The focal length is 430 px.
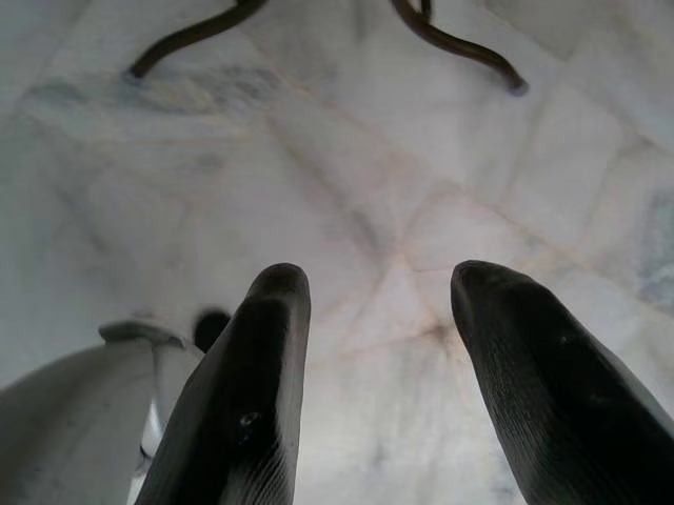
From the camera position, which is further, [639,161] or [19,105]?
[639,161]

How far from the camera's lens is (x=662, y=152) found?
0.828m

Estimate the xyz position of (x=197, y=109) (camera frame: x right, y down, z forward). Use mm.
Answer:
(-227, -226, 689)

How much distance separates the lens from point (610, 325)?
2.345ft

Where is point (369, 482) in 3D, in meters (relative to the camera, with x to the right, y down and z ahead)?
(0.052, 0.375, 0.674)

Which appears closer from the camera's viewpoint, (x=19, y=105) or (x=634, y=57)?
(x=19, y=105)

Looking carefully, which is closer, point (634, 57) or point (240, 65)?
point (240, 65)

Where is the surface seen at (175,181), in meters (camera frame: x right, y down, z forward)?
(-0.259, -0.107, 0.678)

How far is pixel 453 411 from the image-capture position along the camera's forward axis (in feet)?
2.258

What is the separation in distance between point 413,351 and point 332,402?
0.154 metres

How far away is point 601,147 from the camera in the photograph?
810mm

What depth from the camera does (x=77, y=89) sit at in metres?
0.689

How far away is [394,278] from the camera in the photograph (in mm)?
694

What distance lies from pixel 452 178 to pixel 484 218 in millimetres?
87

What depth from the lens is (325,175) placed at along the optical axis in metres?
0.699

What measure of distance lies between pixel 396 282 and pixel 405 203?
5.21 inches

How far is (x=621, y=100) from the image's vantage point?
85.5cm

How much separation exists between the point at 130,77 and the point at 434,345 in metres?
0.666

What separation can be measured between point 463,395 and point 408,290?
0.193 metres

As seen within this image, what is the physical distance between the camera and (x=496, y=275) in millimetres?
88

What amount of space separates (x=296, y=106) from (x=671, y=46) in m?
0.809
